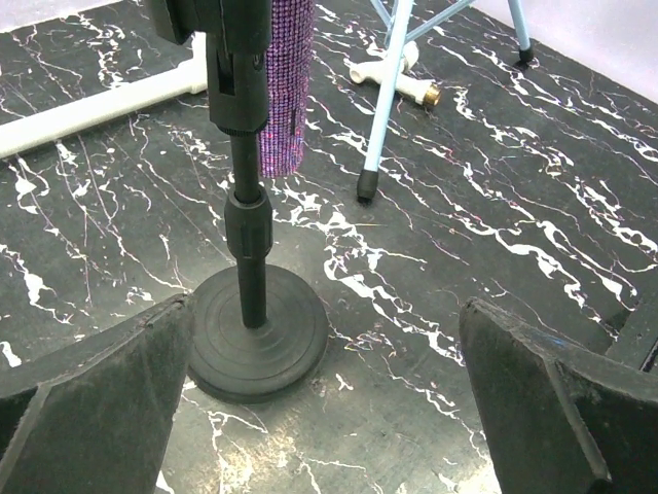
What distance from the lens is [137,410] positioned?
0.11 meters

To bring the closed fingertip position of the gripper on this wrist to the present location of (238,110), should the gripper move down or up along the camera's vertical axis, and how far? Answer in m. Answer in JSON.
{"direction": "up", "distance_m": 0.069}

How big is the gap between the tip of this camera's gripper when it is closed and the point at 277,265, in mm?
229

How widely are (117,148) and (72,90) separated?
4.38 inches

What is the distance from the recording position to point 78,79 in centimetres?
49.0

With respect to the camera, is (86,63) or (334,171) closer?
(334,171)

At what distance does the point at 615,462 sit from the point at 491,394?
0.05 m

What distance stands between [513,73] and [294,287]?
46.1cm

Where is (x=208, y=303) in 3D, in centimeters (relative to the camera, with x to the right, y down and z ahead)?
(-9.2, 4.3, 33.9)

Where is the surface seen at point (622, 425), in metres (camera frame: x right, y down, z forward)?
(0.045, 0.027, 0.066)

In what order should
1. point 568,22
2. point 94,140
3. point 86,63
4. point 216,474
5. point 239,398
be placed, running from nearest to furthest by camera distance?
point 216,474 → point 239,398 → point 94,140 → point 86,63 → point 568,22

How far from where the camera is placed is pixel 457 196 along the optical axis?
1.469 ft

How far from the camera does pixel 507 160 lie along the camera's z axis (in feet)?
1.61

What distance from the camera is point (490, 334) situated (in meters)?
0.12

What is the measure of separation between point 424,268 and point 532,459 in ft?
0.98

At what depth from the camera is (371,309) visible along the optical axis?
359 millimetres

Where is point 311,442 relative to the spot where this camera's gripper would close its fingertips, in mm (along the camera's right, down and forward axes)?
(-11, 110, 144)

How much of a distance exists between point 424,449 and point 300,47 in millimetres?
259

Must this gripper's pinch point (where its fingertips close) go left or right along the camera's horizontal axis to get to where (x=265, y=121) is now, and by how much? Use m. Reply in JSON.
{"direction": "left", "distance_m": 0.024}

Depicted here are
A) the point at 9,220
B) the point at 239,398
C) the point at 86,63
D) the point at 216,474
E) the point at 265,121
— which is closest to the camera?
the point at 265,121

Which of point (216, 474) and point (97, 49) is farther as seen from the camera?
point (97, 49)

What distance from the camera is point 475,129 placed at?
51.8 cm

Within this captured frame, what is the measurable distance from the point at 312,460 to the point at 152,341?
0.686 feet

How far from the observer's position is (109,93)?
441mm

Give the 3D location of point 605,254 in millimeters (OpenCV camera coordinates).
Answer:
(266, 7, 422)

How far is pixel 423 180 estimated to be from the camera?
45.5 centimetres

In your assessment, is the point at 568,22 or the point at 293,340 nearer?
the point at 293,340
